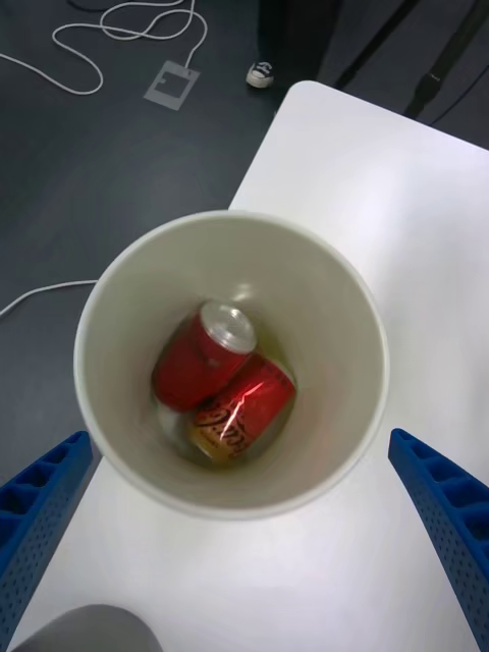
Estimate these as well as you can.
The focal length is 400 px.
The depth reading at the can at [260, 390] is 404 mm.
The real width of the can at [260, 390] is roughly 57 mm.
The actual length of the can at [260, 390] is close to 116 mm.
